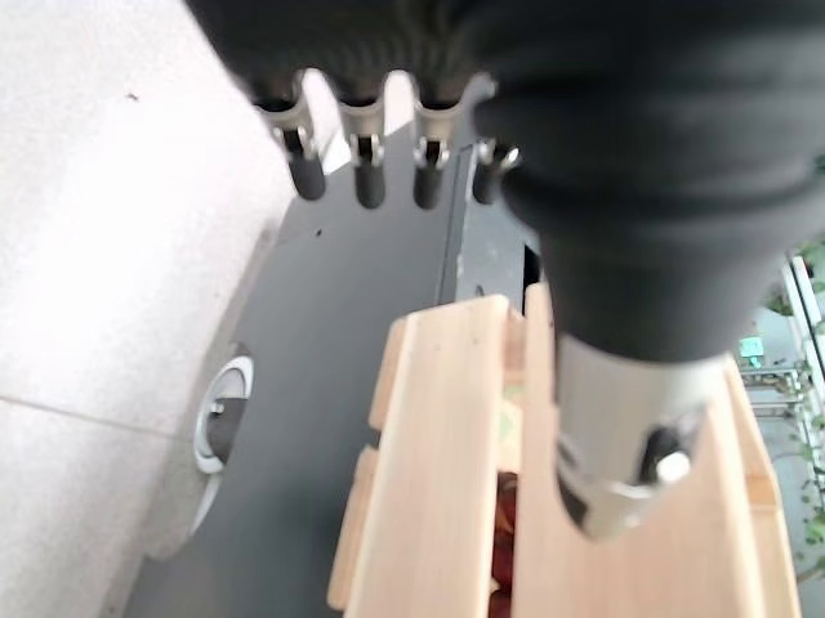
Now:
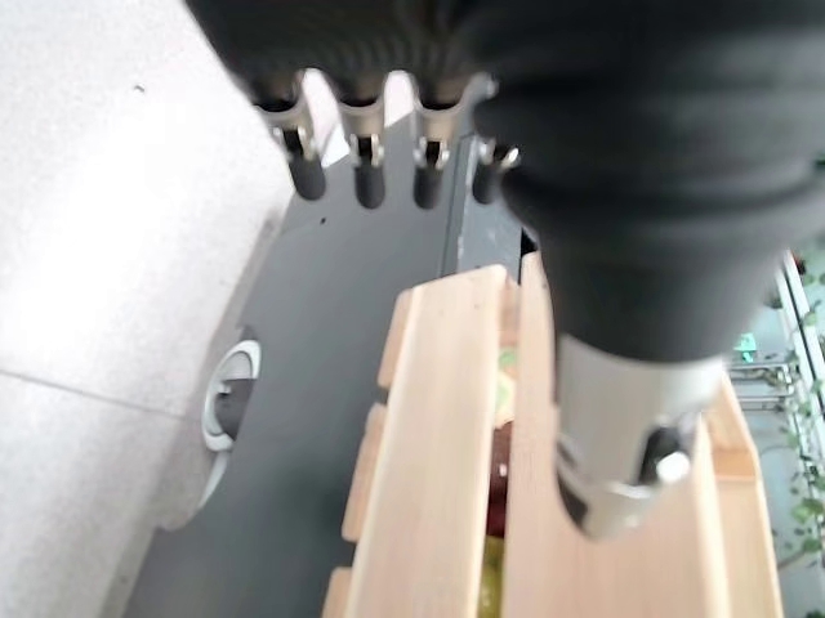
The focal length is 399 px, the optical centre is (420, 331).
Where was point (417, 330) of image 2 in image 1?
[412, 365]
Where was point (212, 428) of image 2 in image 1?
[203, 449]
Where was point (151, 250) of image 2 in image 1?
[143, 263]
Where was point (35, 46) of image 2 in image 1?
[24, 56]
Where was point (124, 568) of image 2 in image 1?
[113, 596]
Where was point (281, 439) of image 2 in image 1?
[272, 467]
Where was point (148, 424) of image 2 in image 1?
[139, 444]
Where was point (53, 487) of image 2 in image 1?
[38, 513]
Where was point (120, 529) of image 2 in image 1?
[108, 556]
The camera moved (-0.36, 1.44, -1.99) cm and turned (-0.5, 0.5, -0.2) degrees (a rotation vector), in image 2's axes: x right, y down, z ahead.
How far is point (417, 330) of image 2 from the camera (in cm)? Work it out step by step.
Same point in image 1: (412, 365)
Lens distortion: small
Corrected for the turn = (412, 365) rotated by (0.5, -0.5, 0.2) degrees = (408, 361)
Shift in y = 361 - 330 = 31 px
Pixels from centre = 361 - 331 = 30 px
Depth = (focal length * move down - pixels from centre * move ahead) / shift = (399 * 1.44 - 30 * (-1.99)) / 31 = (574.56 - (-59.7)) / 31 = 634.26 / 31 = 20.5 cm
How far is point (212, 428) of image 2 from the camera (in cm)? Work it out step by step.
Same point in image 1: (203, 449)
Lens distortion: small
Corrected for the turn = (203, 449) rotated by (0.5, -0.5, 0.2) degrees = (199, 445)
Shift in y = 445 - 428 = 17 px
Pixels from centre = 445 - 331 = 114 px
Depth = (focal length * move down - pixels from centre * move ahead) / shift = (399 * 1.44 - 114 * (-1.99)) / 17 = (574.56 - (-226.86)) / 17 = 801.42 / 17 = 47.1 cm
